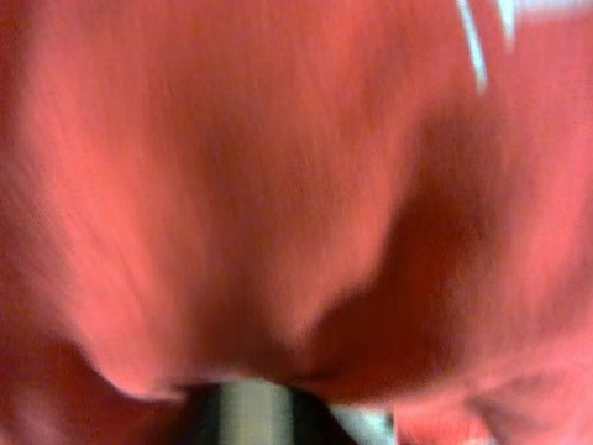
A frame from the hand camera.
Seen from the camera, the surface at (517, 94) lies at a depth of 8.2 cm.
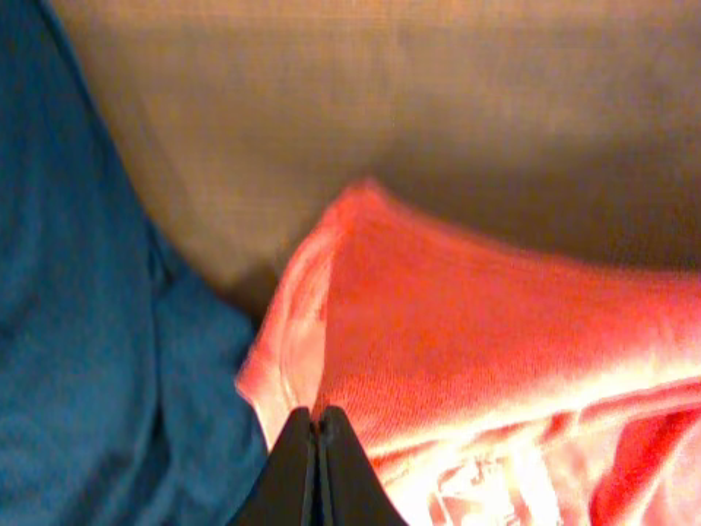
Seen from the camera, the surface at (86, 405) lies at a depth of 24.4 cm.
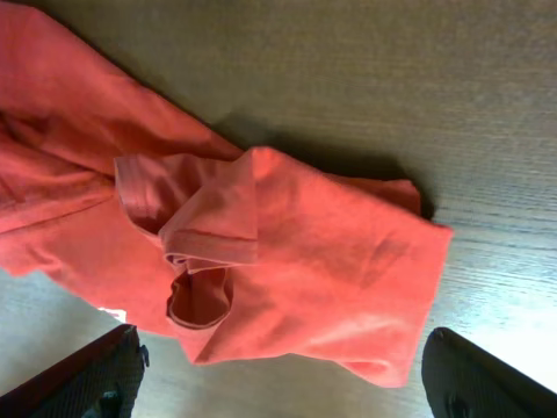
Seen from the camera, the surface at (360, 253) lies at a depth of 23.5 cm.
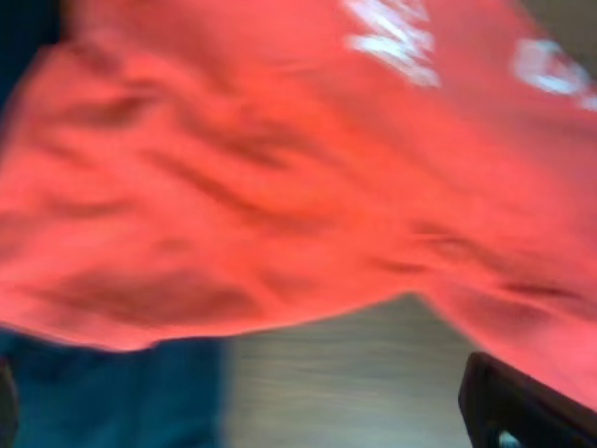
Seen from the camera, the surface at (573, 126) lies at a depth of 26.8 cm.
